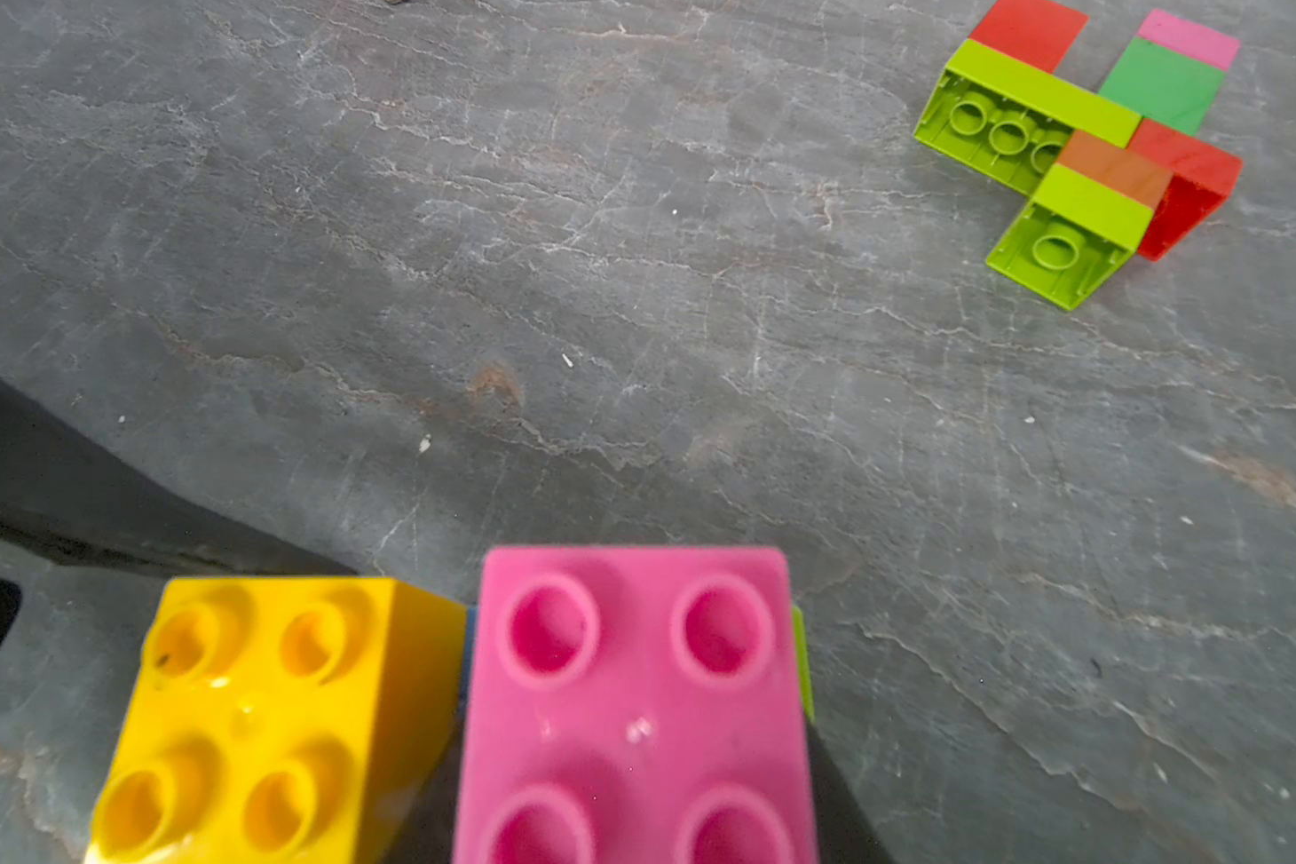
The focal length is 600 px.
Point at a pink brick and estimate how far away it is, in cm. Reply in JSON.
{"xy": [637, 779], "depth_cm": 5.2}
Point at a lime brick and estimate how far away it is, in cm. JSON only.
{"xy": [1081, 224], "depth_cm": 18.4}
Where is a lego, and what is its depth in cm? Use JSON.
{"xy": [1004, 113], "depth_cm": 22.1}
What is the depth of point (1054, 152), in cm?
22.0
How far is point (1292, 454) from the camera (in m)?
0.183
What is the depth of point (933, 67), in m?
0.264
